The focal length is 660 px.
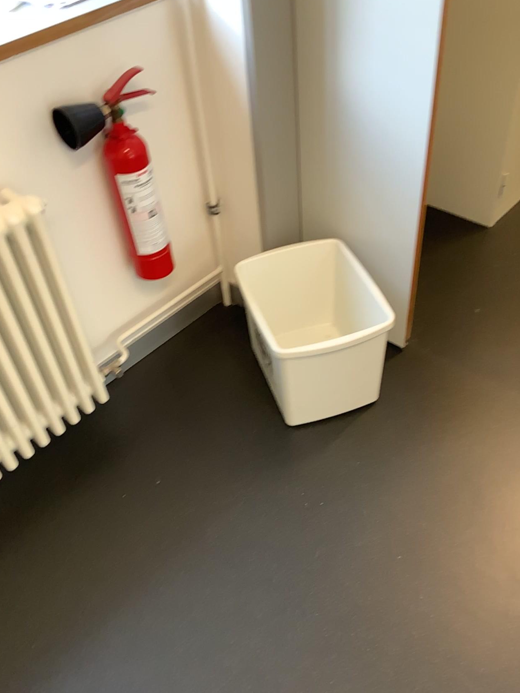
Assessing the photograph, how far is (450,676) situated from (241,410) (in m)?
0.84

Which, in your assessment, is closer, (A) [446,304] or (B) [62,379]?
(B) [62,379]

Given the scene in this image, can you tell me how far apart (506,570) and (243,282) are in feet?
3.23

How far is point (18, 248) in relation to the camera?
139cm

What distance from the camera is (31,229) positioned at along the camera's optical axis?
54.7 inches

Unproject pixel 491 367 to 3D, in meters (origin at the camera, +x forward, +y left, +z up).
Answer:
(1.91, -0.67, -0.06)

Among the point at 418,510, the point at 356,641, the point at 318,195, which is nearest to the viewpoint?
the point at 356,641

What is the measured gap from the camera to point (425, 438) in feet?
5.75

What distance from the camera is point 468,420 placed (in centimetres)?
178

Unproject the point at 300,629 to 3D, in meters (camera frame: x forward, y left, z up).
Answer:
(1.41, -0.09, -0.60)

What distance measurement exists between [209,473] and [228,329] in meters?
0.57

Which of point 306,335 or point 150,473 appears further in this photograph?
point 306,335

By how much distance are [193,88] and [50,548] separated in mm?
1209

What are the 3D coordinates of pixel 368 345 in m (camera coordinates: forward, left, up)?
(1.70, -0.28, 0.00)

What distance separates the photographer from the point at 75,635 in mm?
1444

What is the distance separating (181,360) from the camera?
80.2 inches

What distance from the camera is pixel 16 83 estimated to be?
1398 millimetres

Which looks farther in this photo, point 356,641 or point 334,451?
point 334,451

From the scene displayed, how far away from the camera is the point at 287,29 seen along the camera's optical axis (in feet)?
5.26

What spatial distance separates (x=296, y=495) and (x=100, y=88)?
42.6 inches

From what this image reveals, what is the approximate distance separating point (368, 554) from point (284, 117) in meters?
1.12

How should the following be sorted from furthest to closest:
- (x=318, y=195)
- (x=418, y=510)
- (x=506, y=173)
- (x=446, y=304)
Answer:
(x=506, y=173) > (x=446, y=304) > (x=318, y=195) > (x=418, y=510)

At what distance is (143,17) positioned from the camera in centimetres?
156
